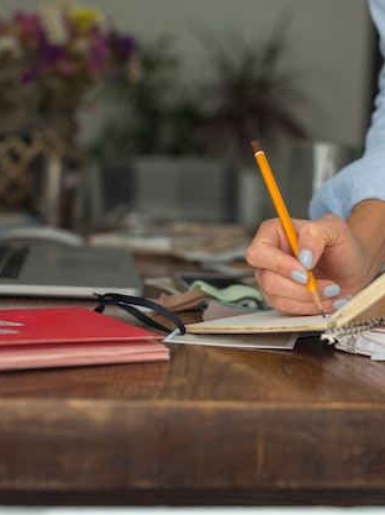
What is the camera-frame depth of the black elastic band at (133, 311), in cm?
78.6
